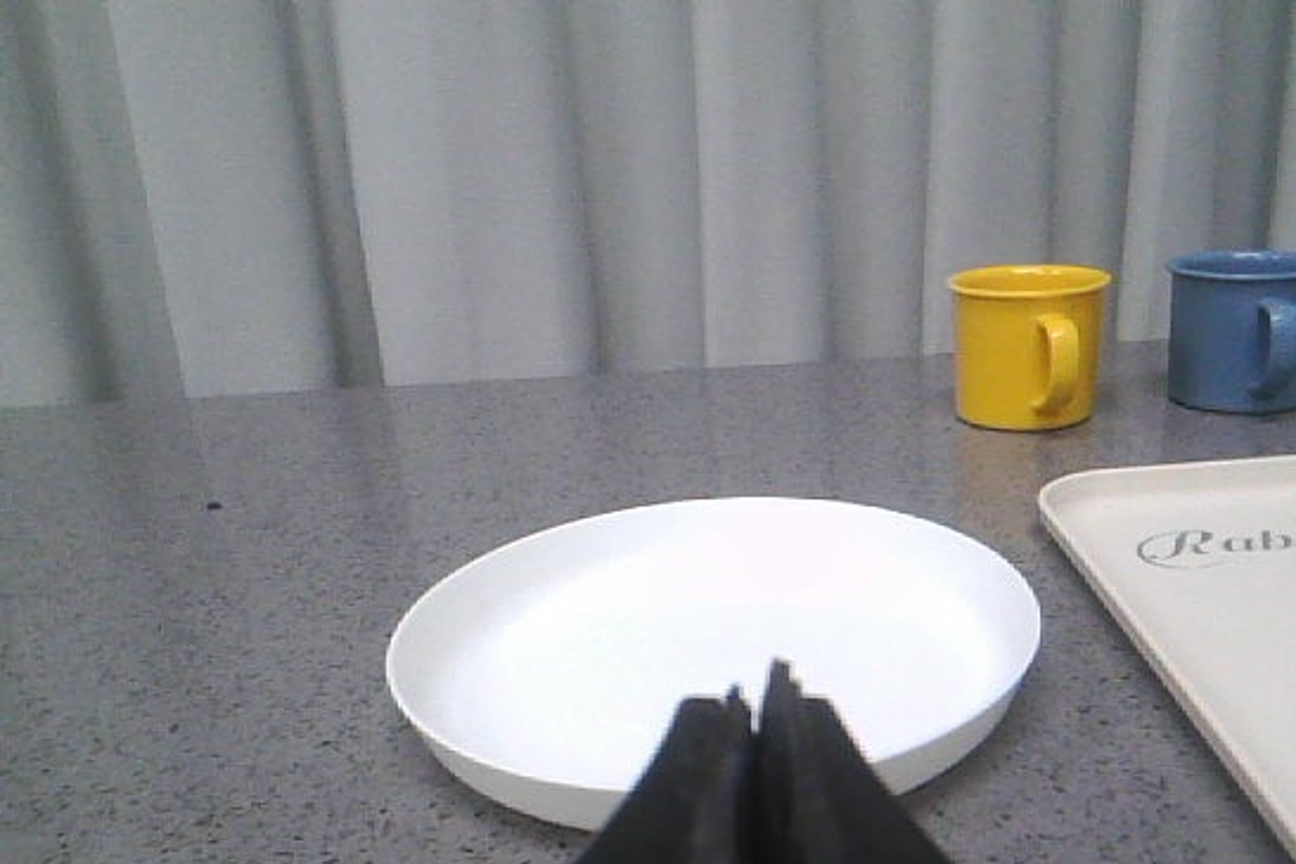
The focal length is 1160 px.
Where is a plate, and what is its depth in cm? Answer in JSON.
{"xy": [546, 663], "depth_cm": 35.7}
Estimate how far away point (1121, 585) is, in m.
0.383
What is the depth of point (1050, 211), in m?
0.706
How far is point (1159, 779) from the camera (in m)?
0.281
